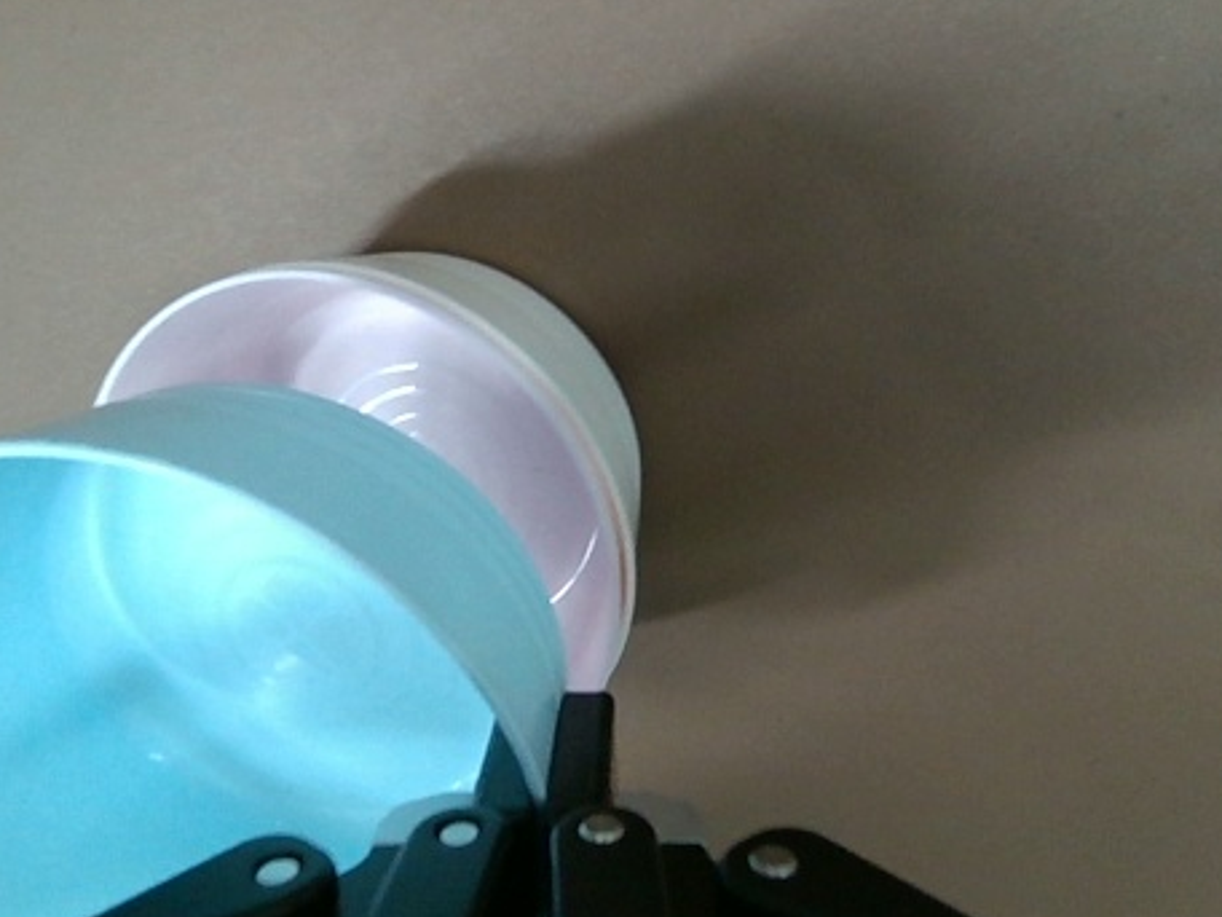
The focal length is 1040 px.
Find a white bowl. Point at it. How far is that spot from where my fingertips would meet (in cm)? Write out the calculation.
Where the fingertips would meet: at (557, 749), depth ≈ 16.4 cm
White bowl: at (566, 368), depth ≈ 21.1 cm
Forward = object depth - fingertip depth = 21.1 - 16.4 = 4.7 cm
Right of the fingertips ≈ -0.1 cm
Down from the fingertips ≈ -6.0 cm
Distance = √(forward² + right² + down²) = √(4.7² + (-0.1)² + (-6.0)²) = 7.6 cm
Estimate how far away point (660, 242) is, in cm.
21.9
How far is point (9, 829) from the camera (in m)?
0.169
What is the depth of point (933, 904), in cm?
10.2
